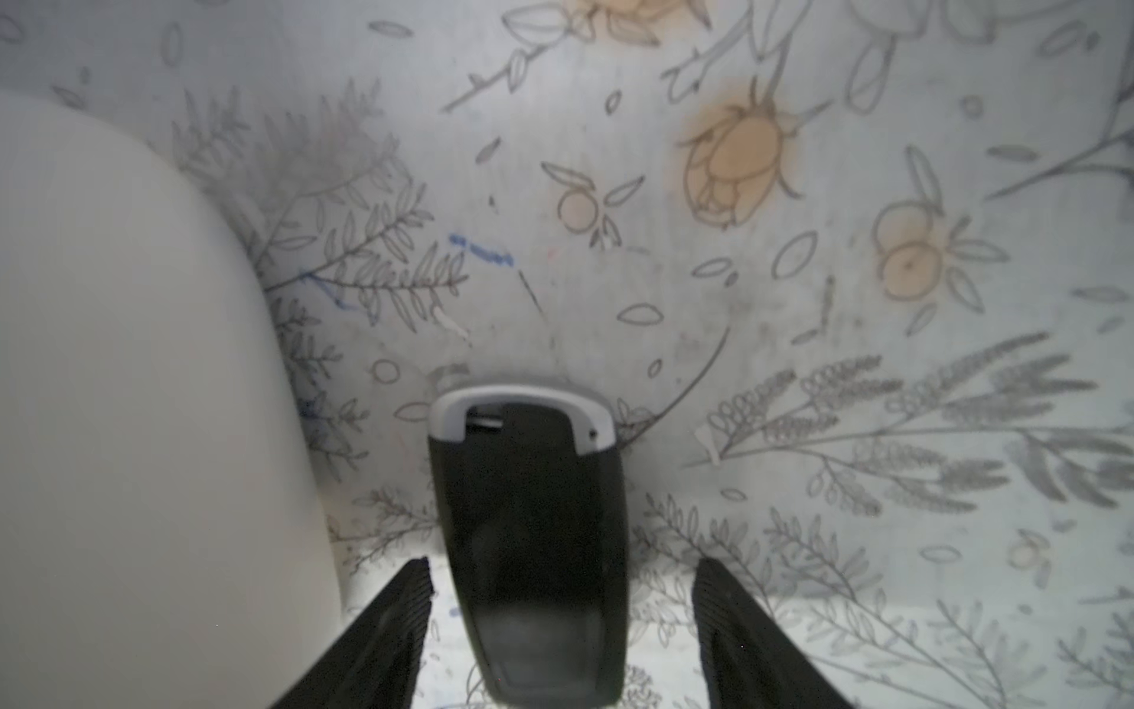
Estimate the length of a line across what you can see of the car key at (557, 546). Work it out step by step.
Actual span ~ 3.9 cm
Edges: (447, 556), (627, 540)
Apparent span = sqrt((627 - 447)**2 + (556 - 540)**2) = 181 px
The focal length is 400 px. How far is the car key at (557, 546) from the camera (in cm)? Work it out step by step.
Distance from the camera = focal length * actual span / apparent span = 400 * 3.9 / 181 = 8.6 cm
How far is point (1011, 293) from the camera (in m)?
0.075
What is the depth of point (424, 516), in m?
0.102
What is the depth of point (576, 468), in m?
0.079
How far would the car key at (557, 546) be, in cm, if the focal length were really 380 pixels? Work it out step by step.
Distance from the camera = focal length * actual span / apparent span = 380 * 3.9 / 181 = 8.2 cm
